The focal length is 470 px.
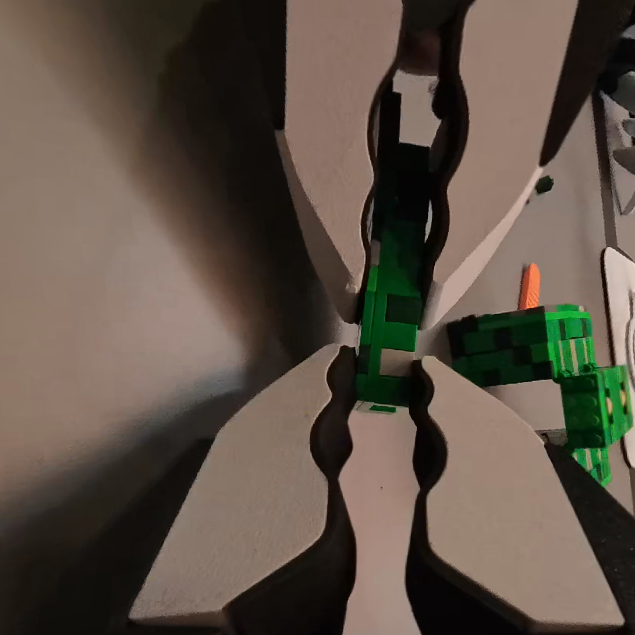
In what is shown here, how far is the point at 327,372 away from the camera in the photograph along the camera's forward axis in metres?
0.114

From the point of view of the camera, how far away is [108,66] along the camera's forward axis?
0.460 feet

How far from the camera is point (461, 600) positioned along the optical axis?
5.8 centimetres

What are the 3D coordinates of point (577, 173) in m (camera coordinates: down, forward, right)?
(-0.127, 0.425, 0.240)

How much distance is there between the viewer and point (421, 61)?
0.541ft

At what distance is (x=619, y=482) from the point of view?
386 mm

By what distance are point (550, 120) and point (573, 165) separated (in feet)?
1.162

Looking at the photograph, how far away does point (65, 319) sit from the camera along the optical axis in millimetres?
117

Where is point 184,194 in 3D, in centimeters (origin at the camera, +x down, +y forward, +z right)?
(-3.2, 14.5, -3.5)

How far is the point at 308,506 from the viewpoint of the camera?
0.076 m

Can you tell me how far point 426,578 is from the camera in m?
0.063

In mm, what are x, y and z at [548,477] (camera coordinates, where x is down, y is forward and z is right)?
(30, 77, 43)

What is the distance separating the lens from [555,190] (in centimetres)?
37.8
